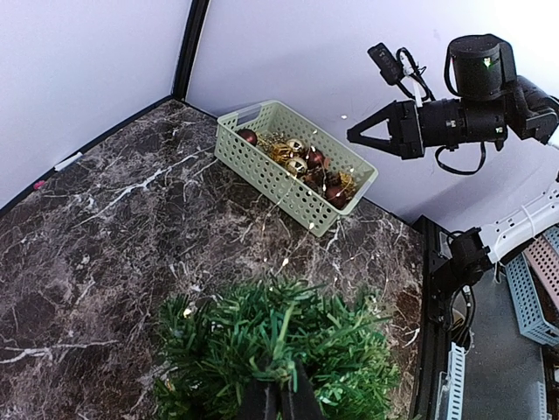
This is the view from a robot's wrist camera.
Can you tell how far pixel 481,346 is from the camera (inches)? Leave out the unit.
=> 19
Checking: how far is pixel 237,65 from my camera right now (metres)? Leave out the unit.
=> 0.66
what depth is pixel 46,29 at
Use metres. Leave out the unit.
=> 0.29
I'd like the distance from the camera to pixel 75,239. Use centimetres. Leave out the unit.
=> 37
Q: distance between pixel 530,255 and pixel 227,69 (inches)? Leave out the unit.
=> 38
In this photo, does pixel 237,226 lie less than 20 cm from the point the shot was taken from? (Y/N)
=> N
